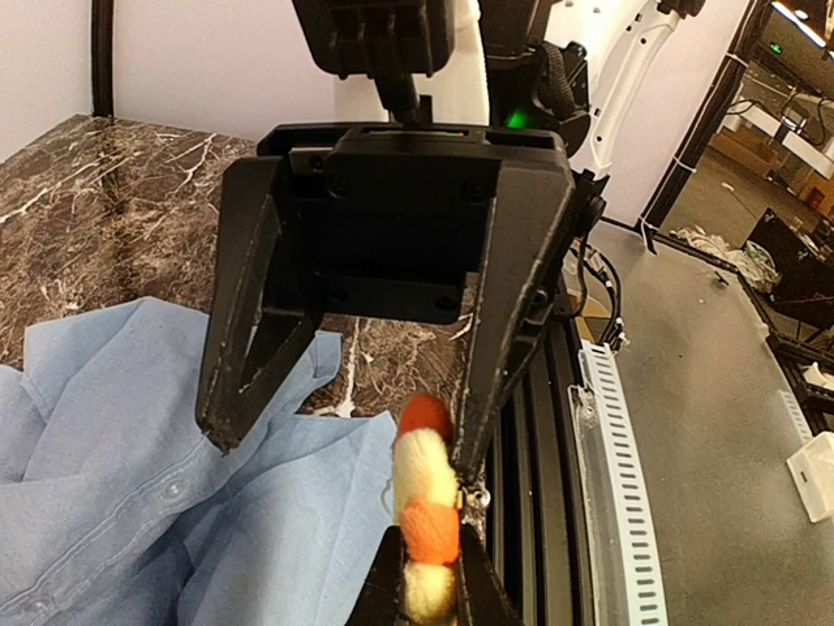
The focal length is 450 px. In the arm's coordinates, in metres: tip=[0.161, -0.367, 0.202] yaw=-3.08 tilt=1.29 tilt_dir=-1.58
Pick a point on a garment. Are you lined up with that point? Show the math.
Garment: at (132, 524)
Spot straight below the gripper: (420, 548)
Gap right in the image ≈ -0.103 m
Gap up in the image ≈ 0.019 m
Image right, in the arm's axes = (cos(yaw), sin(yaw)) = (cos(-3.08), sin(-3.08)) = (-0.998, -0.062)
Image up, in the arm's axes = (-sin(yaw), cos(yaw)) = (0.062, -0.998)
Move = gap right × image right + gap up × image up = -0.103 × (-0.998, -0.062) + 0.019 × (0.062, -0.998) = (0.104, -0.013) m
Target = tip + move = (0.161, -0.367) + (0.104, -0.013) = (0.265, -0.380) m
Length of the move = √(0.104² + (-0.013)²) = 0.105 m
Lined up (within 0.02 m)? 0.105 ≥ 0.02, so no
